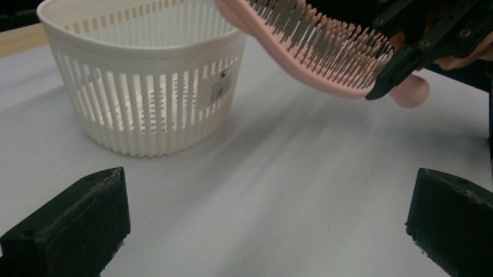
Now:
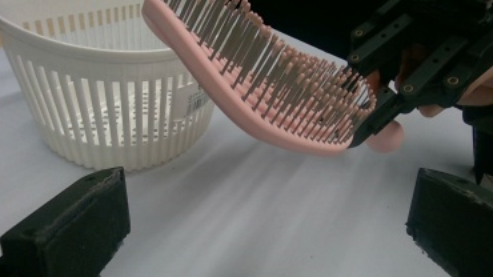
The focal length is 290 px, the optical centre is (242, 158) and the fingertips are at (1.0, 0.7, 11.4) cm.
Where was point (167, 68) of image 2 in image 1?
[193, 61]
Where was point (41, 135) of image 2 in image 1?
[83, 125]
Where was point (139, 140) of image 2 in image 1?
[168, 128]
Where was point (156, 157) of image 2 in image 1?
[184, 143]
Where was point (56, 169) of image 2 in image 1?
[94, 157]
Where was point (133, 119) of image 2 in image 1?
[162, 109]
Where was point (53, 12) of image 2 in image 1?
[97, 12]
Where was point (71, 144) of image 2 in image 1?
[109, 133]
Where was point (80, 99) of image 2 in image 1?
[119, 91]
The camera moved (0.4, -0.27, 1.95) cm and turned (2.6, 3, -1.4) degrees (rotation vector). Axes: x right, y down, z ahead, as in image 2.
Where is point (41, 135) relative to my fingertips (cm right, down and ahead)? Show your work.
In image 1: (83, 125)
Lens distortion: small
Without the rotation = (83, 125) rotated by (-2.6, -3, 1.4) degrees = (64, 133)
Shift in x = 64 - 41 = 23 px
Pixels from centre = 64 - 242 = -178 px
Depth = (focal length * move right - pixels from centre * move ahead) / shift = (290 * 0.4 - (-178) * 1.95) / 23 = (116 - (-347.1)) / 23 = 463.1 / 23 = 20.1 cm
Right of the camera ≈ -14.1 cm
Down from the camera ≈ -1.7 cm
From the fingertips = (right, down, depth) - fingertips = (-14.1, -1.7, 20.1) - (1.0, 0.7, 11.4) = (-15.1, -2.4, 8.7) cm
Between the fingers? no
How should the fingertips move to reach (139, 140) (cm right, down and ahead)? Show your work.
In image 1: (168, 128)
Lens distortion: small
Without the rotation = (168, 128) rotated by (-2.6, -3, 1.4) degrees = (153, 139)
Shift in x = 153 - 139 = 14 px
Pixels from centre = 153 - 242 = -89 px
Depth = (focal length * move right - pixels from centre * move ahead) / shift = (290 * 0.4 - (-89) * 1.95) / 14 = (116 - (-173.55)) / 14 = 289.55 / 14 = 20.7 cm
Right of the camera = (x - centre x) * depth / focal length = (139 - 242) * 20.7 / 290 = -7.4 cm
Down from the camera = (y - centre y) * depth / focal length = (140 - 158) * 20.7 / 290 = -1.3 cm
From the fingertips = (right, down, depth) - fingertips = (-7.4, -1.3, 20.7) - (1.0, 0.7, 11.4) = (-8.4, -2.0, 9.3) cm
Between the fingers? no
